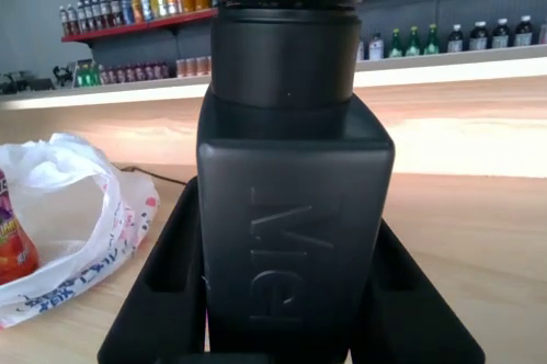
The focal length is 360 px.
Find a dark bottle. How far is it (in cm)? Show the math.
Pixel: (295, 146)
Endpoints: (199, 190), (385, 194)
Apparent size = sqrt((385 - 199)^2 + (194 - 190)^2) = 186 px
Real size: about 3.4 cm
Distance = focal length * real size / apparent size = 360 * 3.4 / 186 = 6.6 cm
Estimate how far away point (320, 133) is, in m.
0.065
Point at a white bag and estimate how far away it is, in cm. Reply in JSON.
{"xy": [86, 204], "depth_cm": 49.3}
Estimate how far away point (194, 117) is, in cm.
70.4
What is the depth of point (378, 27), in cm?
190.8
